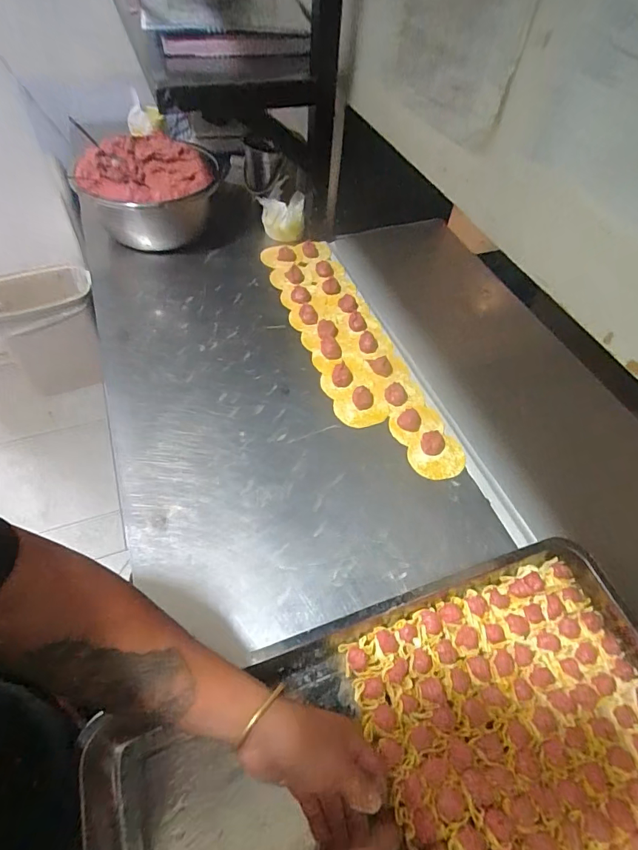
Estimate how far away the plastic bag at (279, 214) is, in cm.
92.9
